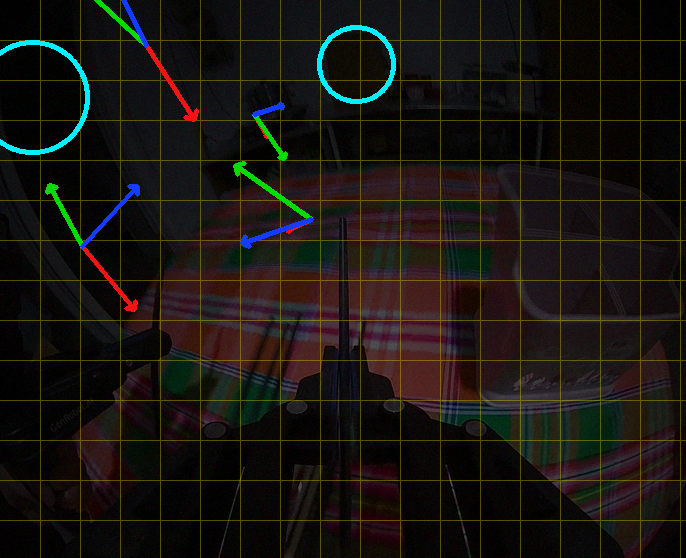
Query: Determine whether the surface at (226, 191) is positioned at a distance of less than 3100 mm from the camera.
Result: yep
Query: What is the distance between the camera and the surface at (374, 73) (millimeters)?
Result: It's roughly 1048 mm from the lens.
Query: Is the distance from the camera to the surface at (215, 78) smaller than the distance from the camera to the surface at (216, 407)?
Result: nope
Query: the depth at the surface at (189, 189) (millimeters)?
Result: It's 1151 mm away.
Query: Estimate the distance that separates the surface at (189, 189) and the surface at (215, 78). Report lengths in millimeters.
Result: It comes to 816 mm.
